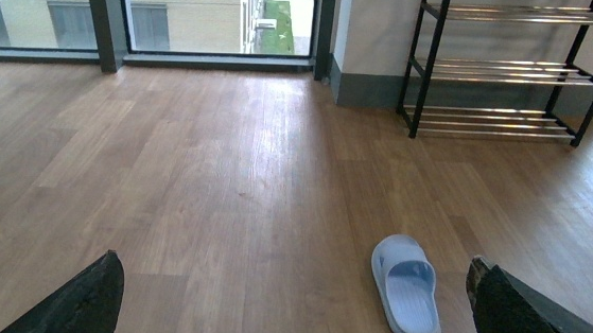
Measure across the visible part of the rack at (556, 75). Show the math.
True size: about 51.7 cm
Edges: (416, 26), (584, 35)
Size in pixels = sqrt((584 - 416)^2 + (35 - 26)^2) = 168 px
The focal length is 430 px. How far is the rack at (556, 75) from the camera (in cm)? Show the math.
Distance = focal length * true size / size in pixels = 430 * 51.7 / 168 = 132.3 cm
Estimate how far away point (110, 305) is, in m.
0.092
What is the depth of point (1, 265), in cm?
79.4
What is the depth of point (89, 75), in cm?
170.9
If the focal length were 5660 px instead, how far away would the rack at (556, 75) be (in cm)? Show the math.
Distance = focal length * true size / size in pixels = 5660 * 51.7 / 168 = 1741.8 cm
